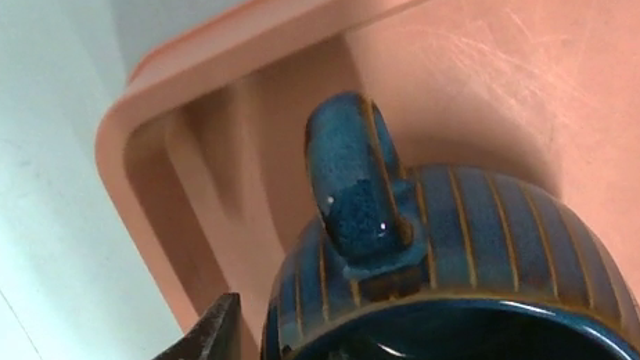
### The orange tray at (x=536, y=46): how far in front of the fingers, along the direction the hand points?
approx. 4.2 centimetres

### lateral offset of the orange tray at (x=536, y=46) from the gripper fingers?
right: 6.6 centimetres

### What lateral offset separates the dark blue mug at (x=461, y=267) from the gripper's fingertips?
right: 3.4 centimetres

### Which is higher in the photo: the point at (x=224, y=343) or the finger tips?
the finger tips

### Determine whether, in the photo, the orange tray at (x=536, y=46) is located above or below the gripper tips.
above

